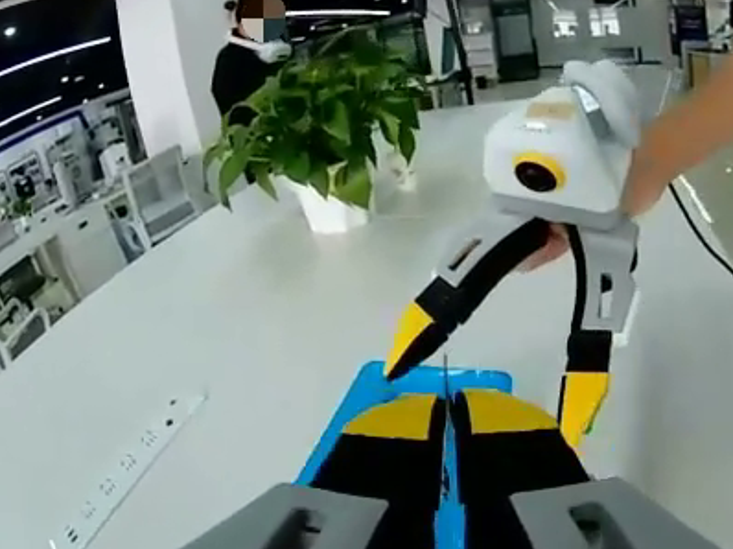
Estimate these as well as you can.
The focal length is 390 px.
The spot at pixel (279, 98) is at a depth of 21.9 in.
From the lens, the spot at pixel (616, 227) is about 7.0 in away.
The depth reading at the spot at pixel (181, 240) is 36.3 in.
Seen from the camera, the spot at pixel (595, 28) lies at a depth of 158.5 in.
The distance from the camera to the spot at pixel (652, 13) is 137.4 in.
